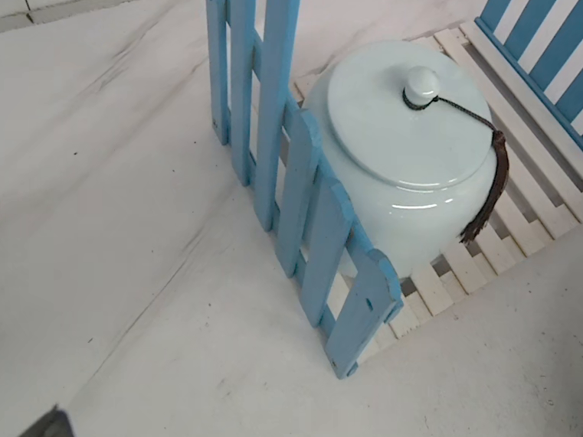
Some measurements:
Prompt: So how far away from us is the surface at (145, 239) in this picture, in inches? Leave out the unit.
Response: 14.6

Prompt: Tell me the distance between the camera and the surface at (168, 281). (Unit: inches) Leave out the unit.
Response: 14.3

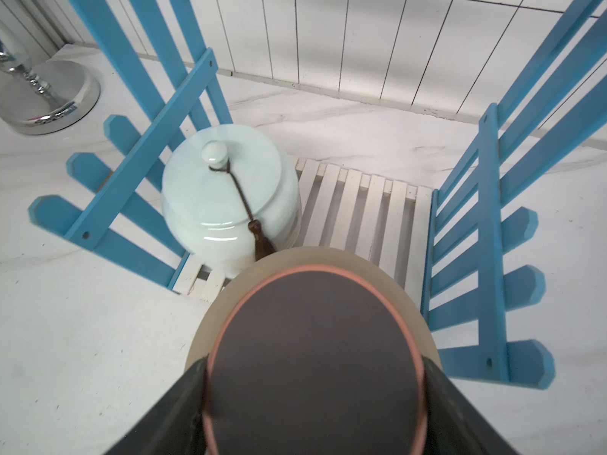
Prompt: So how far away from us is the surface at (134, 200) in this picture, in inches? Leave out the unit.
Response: 9.2

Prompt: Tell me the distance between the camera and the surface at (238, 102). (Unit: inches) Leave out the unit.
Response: 17.7

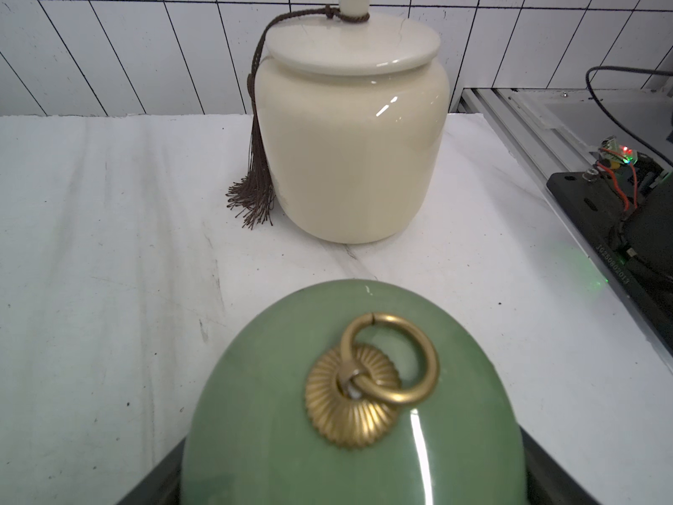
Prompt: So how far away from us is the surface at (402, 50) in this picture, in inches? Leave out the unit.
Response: 5.3

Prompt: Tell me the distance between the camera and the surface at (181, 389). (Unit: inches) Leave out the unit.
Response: 5.9

